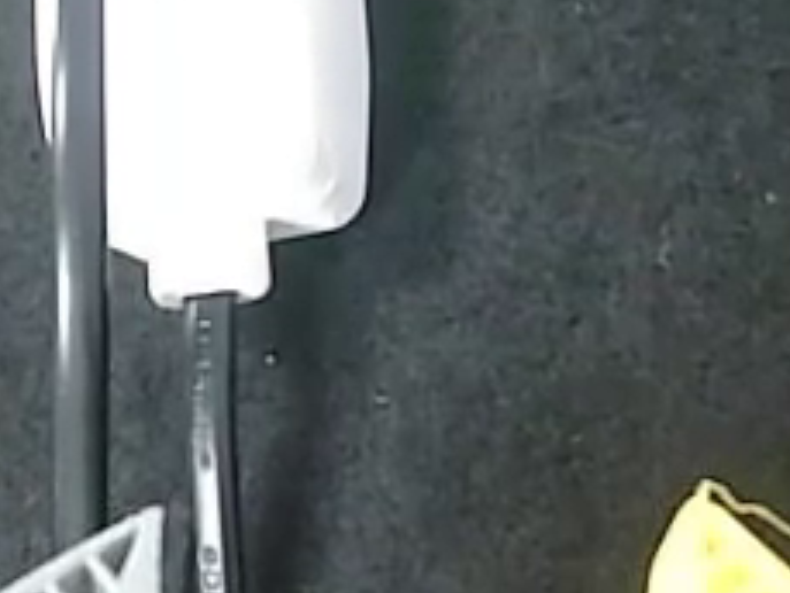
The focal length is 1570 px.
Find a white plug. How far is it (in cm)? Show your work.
Position in the image: (236, 22)
Edge pixels: (104, 13), (362, 9)
Apparent size = sqrt((362 - 104)^2 + (13 - 9)^2) = 258 px
True size: about 2.6 cm
Depth = focal length * true size / apparent size = 1570 * 2.6 / 258 = 15.8 cm
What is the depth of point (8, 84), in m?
0.181
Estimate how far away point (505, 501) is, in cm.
15.0
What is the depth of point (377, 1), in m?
0.165
